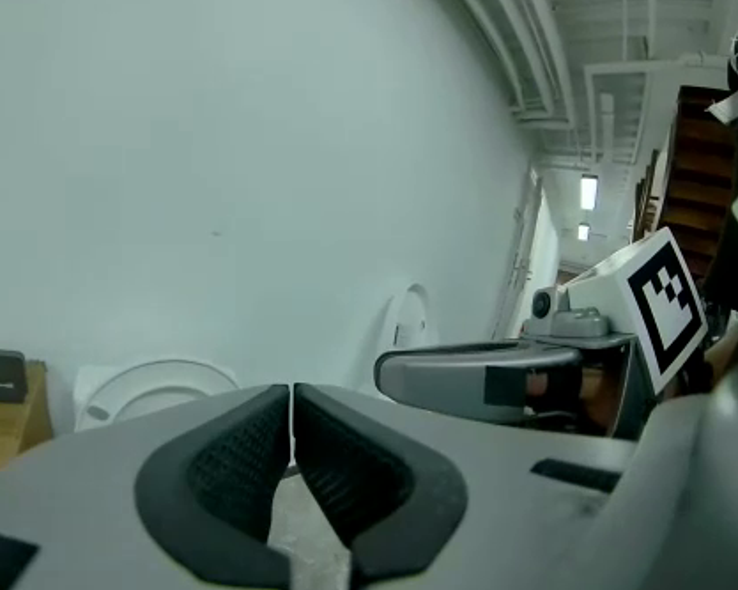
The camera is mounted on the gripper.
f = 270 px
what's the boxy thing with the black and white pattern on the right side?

It's a white block with a square fiducial marker on it.

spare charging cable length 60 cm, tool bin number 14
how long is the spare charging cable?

The spare charging cable is 60 cm long.

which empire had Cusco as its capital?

The Inca Empire

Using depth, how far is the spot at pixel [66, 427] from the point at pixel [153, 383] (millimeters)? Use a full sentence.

From the spot at pixel [66, 427] to the point at pixel [153, 383] it is 460mm.

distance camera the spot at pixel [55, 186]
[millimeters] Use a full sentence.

The camera sees the spot at pixel [55, 186] at a depth of 281mm.

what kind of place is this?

Indoors, by a plain pale wall

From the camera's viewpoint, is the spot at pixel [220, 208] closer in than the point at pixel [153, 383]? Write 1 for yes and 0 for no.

0

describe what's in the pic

A wrist-view shot of closed dark gripper fingers in front of a pale wall, with white rounded objects near the wall, another gripper with a marker block on the right, and stairs and ceiling pipes in the background.

